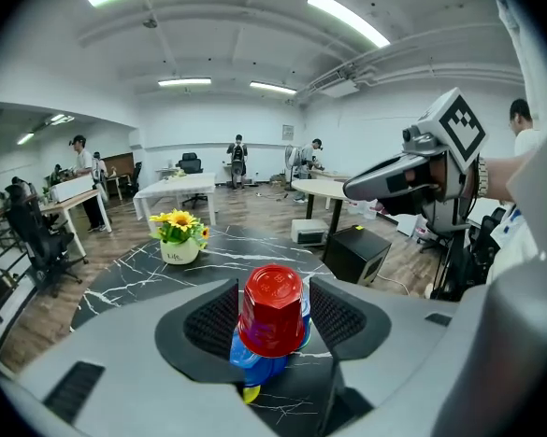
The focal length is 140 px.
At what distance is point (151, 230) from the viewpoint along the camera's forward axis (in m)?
1.330

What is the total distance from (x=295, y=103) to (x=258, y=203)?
14.128ft

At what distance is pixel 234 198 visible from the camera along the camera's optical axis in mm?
3629

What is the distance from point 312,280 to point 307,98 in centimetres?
613.1

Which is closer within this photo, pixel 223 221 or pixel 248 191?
pixel 223 221

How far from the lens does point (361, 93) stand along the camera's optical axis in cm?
246.8

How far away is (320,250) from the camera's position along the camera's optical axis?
1.745 metres

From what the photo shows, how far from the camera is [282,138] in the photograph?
487.4 centimetres

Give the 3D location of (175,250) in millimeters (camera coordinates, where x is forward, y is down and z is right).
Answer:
(391, 105, -310)

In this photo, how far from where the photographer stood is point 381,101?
6.831ft

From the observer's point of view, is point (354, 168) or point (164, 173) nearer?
point (354, 168)

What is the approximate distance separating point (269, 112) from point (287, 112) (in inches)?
28.07

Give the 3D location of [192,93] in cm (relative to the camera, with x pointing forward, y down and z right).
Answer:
(313.5, -391.4, -257.0)

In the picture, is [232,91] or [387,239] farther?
[232,91]

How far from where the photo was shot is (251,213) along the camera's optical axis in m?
2.807

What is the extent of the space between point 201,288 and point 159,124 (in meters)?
5.574

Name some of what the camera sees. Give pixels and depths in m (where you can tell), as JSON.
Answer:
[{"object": "blue cup", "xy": [251, 364]}, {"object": "red cup", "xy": [271, 313], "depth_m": 0.088}]

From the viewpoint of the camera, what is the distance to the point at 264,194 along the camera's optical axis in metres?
4.071
